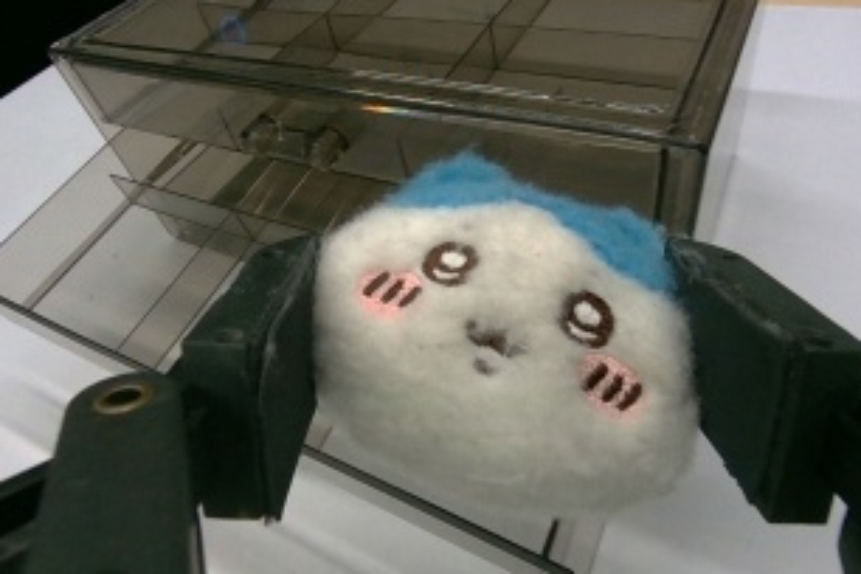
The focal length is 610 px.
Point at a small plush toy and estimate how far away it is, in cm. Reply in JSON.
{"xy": [502, 344], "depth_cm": 7.1}
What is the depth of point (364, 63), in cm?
23.6
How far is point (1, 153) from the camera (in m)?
0.40
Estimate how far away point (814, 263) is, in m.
0.23
